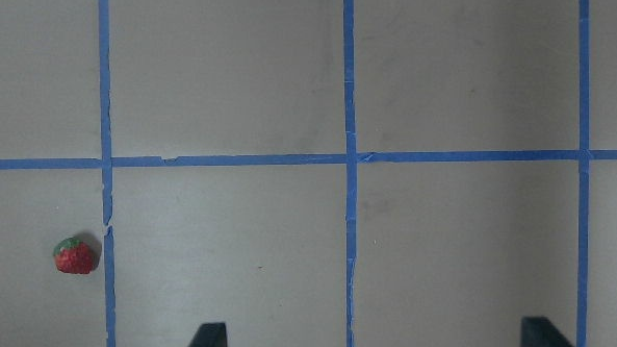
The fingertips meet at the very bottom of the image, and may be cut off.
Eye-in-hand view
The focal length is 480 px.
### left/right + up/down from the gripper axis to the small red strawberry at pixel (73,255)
left 26.6 cm and down 6.7 cm

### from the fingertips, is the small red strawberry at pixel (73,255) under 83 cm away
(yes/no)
yes

